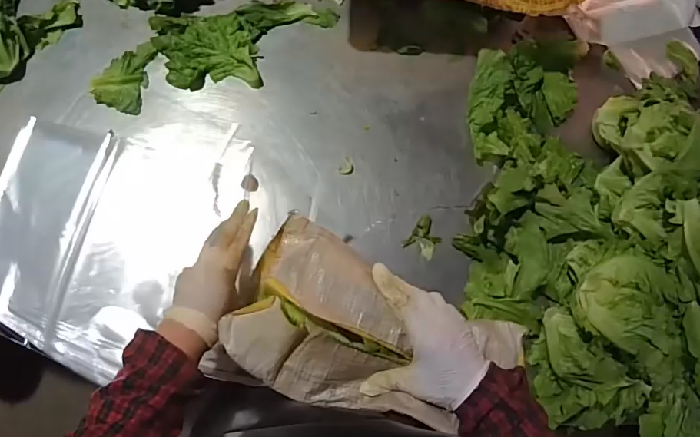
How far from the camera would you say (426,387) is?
0.448 metres

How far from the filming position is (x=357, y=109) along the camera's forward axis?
2.402ft

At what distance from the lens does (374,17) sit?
75.7 centimetres

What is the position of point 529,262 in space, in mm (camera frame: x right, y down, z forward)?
(253, 62, 631)

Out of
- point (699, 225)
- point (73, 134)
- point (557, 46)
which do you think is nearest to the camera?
point (699, 225)

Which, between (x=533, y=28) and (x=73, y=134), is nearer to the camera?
(x=73, y=134)

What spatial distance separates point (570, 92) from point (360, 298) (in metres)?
0.566

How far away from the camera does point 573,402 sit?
22.79 inches

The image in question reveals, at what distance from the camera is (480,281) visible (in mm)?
667

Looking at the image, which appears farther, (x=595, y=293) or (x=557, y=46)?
(x=557, y=46)

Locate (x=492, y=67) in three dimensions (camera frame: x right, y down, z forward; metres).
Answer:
(0.241, -0.249, 0.738)

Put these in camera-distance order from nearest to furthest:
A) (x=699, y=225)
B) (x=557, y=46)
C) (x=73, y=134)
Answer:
(x=699, y=225) < (x=73, y=134) < (x=557, y=46)

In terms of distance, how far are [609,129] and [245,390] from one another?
69.7 centimetres

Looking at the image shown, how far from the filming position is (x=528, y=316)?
62.2 cm

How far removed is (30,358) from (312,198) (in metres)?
1.220

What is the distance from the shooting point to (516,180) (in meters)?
0.627

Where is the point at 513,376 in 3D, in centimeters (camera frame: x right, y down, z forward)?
(16.4, 15.7, 43.2)

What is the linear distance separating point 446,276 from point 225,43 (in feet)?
1.679

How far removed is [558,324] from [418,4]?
0.571 meters

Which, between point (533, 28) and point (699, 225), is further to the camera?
point (533, 28)

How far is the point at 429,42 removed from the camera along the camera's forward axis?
0.779m

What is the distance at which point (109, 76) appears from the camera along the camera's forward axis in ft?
2.316

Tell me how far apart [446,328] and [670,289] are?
35.6 cm
